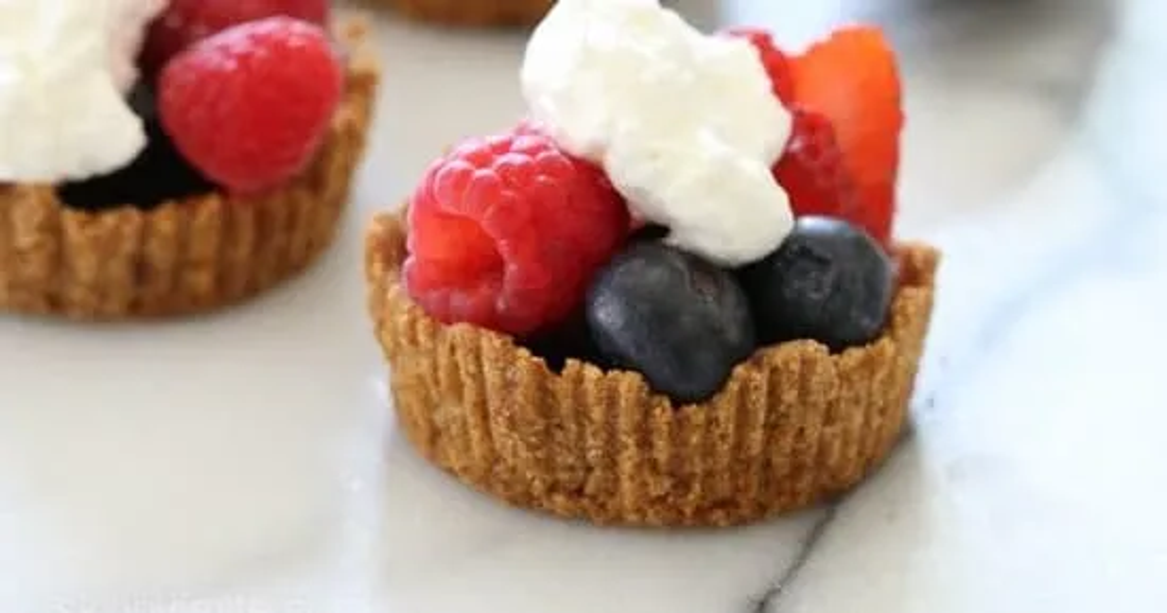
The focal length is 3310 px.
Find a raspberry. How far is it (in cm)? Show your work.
Position in the image: (510, 234)
Edges: (406, 278), (612, 189)
Size in pixels = √((612 − 406)² + (278 − 189)²) = 224 px
True size ≈ 2.5 cm
Distance = focal length × true size ÷ size in pixels = 3310 × 2.5 ÷ 224 = 36.9 cm
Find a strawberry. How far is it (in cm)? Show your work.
Position in the image: (858, 115)
Edges: (839, 30), (887, 240)
Size in pixels = √((887 − 839)² + (240 − 30)²) = 215 px
True size ≈ 2.6 cm
Distance = focal length × true size ÷ size in pixels = 3310 × 2.6 ÷ 215 = 40.0 cm
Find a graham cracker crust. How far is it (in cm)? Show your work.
Position in the image: (641, 431)
Edges: (395, 401), (900, 427)
Size in pixels = √((900 − 395)² + (427 − 401)²) = 506 px
True size ≈ 5.7 cm
Distance = focal length × true size ÷ size in pixels = 3310 × 5.7 ÷ 506 = 37.3 cm
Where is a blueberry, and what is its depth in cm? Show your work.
Position in the image: (671, 319)
Edges: (599, 274), (737, 363)
Size in pixels = √((737 − 599)² + (363 − 274)²) = 164 px
True size ≈ 1.8 cm
Distance = focal length × true size ÷ size in pixels = 3310 × 1.8 ÷ 164 = 36.3 cm
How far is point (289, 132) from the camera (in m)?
0.400
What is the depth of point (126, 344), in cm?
40.6
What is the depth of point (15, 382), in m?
0.397
